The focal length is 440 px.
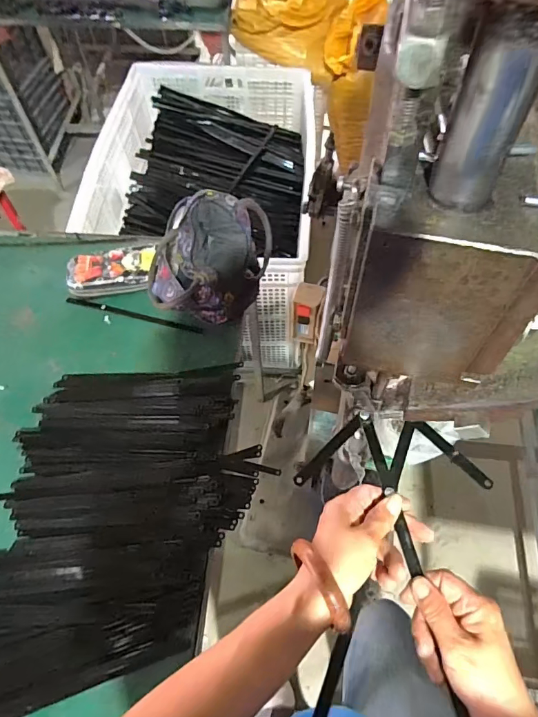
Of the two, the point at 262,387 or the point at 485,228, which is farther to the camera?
the point at 262,387

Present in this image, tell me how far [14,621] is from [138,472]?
0.27 m

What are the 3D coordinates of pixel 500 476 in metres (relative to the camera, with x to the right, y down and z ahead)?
(0.816, 0.419, 1.468)

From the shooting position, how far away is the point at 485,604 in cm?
33.2

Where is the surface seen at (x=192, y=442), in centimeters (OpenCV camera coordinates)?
(-13.3, 15.2, 77.1)

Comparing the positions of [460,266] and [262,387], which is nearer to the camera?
[460,266]

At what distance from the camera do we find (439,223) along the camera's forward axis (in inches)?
8.16

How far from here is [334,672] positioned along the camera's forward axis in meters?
0.35

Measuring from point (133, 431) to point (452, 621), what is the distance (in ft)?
2.03

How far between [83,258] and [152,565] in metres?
0.66

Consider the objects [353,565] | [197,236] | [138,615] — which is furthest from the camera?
[197,236]

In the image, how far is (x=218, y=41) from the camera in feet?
6.33

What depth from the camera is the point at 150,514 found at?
0.70 m

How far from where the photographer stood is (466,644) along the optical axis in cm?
31.7

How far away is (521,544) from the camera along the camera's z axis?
1374 millimetres

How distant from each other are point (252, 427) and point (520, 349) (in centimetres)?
141.6

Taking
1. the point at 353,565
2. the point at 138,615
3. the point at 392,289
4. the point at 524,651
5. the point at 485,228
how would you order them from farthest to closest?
the point at 524,651
the point at 138,615
the point at 353,565
the point at 392,289
the point at 485,228

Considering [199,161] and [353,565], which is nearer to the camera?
[353,565]

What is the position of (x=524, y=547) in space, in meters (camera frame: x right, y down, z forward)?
(0.853, 0.634, 1.370)

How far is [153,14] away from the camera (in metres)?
1.84

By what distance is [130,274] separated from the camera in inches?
37.46

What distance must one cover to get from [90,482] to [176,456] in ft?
0.50

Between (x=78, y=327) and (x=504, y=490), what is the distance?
1.42 metres
